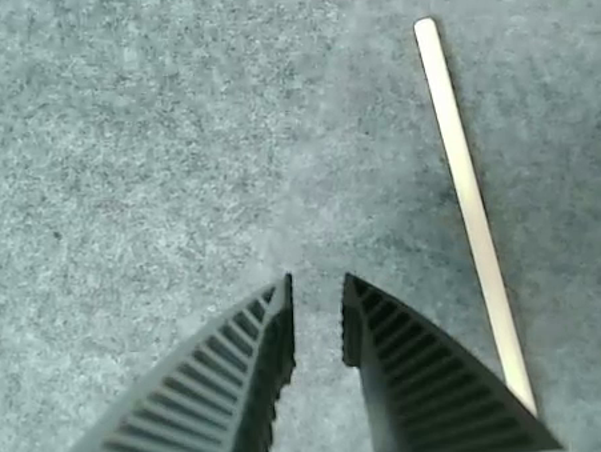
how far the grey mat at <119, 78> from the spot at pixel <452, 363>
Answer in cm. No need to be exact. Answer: 13 centimetres
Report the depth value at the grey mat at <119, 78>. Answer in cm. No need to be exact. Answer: 18 centimetres
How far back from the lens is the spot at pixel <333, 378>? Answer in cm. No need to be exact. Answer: 17 centimetres
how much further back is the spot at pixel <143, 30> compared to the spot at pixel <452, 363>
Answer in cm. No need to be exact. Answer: 8 centimetres
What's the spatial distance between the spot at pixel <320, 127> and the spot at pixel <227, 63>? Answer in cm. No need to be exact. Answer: 3 centimetres
